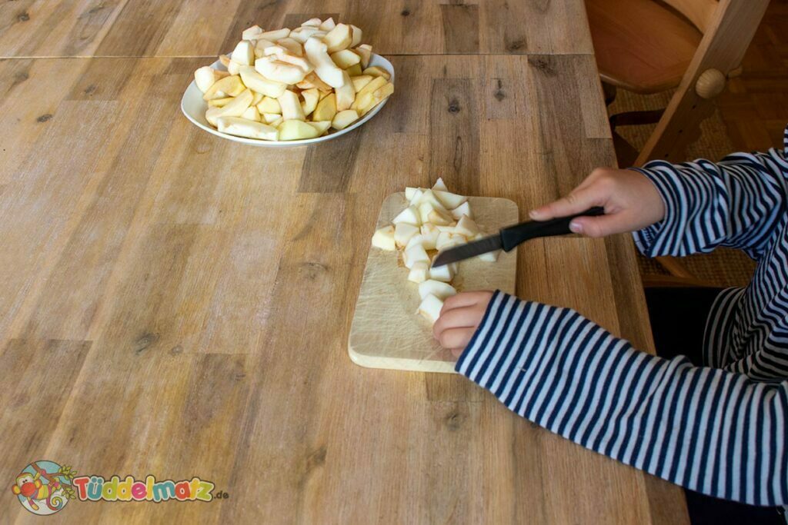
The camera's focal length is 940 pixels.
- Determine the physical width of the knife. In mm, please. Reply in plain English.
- Something like 20 mm.
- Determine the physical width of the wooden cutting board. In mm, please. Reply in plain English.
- Something like 141 mm.
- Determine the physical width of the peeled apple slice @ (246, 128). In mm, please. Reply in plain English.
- Something like 18 mm.
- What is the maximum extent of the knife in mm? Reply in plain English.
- Around 172 mm, longest side.
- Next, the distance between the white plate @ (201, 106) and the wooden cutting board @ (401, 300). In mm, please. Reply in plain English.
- They're about 380 mm apart.
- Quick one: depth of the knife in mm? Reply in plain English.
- 907 mm.
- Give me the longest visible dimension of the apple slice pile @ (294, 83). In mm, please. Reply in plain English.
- Probably 216 mm.
